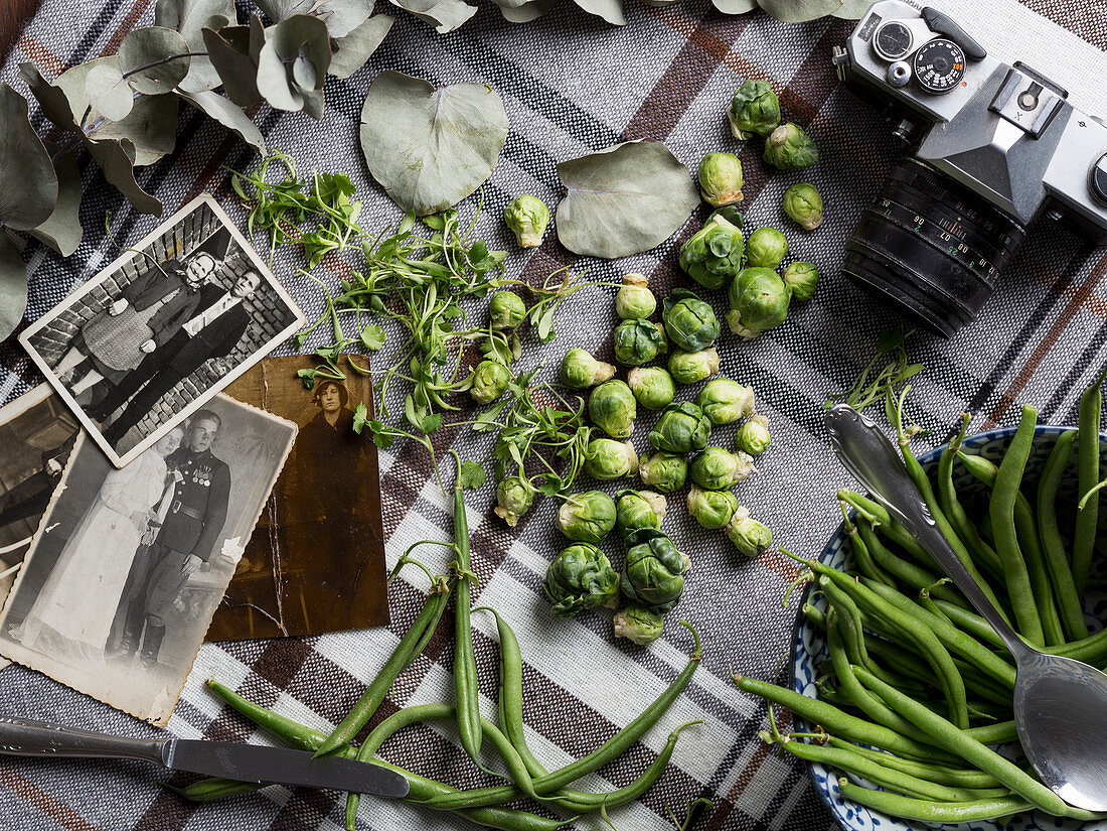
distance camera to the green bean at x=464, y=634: 46.6 cm.
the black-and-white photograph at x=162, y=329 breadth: 7.1 cm.
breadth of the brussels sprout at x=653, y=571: 2.9 cm.
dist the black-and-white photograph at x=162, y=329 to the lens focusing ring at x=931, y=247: 32.2 cm.
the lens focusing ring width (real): 5.9 cm.
